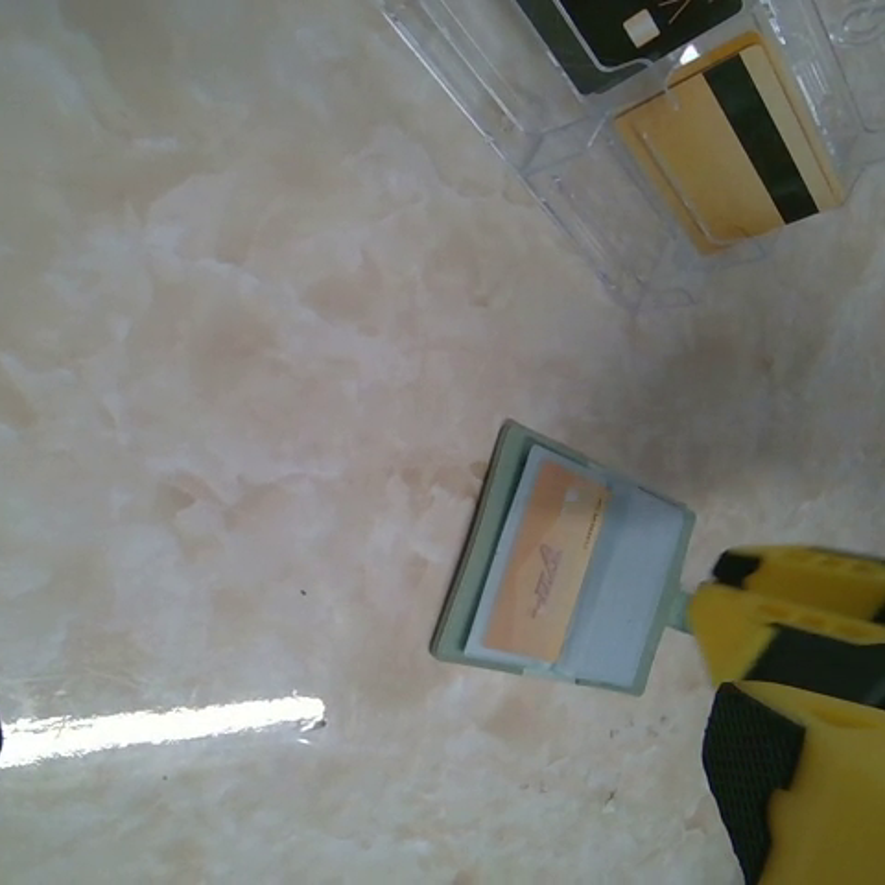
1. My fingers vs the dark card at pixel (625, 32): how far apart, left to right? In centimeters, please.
9.5 cm to the right
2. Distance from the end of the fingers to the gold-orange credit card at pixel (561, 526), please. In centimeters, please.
25.6 cm
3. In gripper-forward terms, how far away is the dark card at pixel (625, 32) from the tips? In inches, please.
8.6 in
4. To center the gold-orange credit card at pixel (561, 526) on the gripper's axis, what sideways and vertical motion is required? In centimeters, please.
9.6 cm to the right, 10.5 cm down
